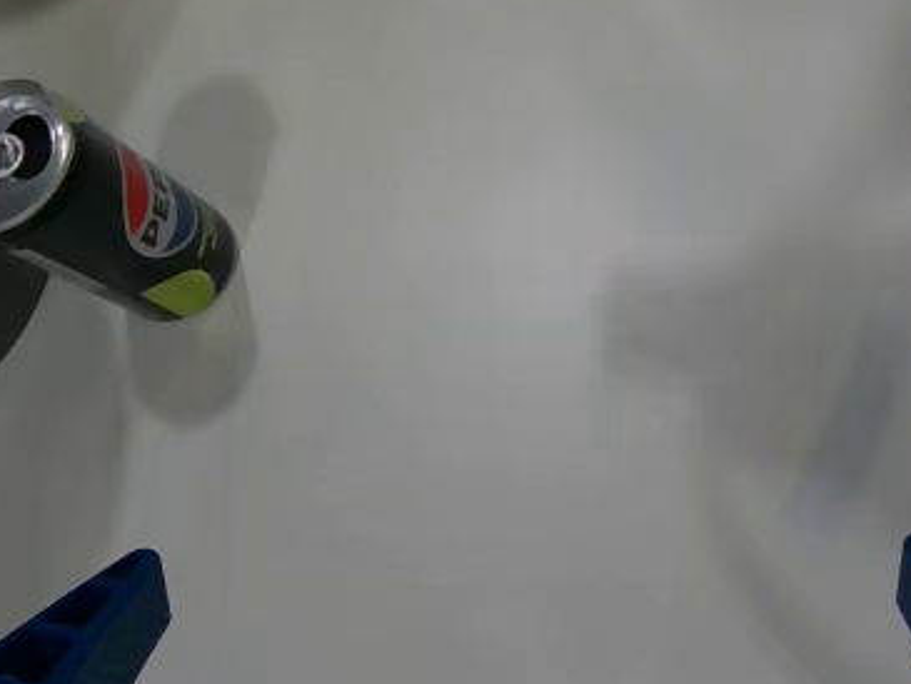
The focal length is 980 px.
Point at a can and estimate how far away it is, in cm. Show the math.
Location: (28, 171)
Edges: (53, 274), (115, 140)
Size in the image = sqrt((115 - 53)^2 + (274 - 140)^2) = 148 px
Real size: about 4.9 cm
Depth = focal length * real size / size in the image = 980 * 4.9 / 148 = 32.4 cm
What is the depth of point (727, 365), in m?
0.34
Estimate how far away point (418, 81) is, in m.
0.40
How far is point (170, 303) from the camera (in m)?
0.37
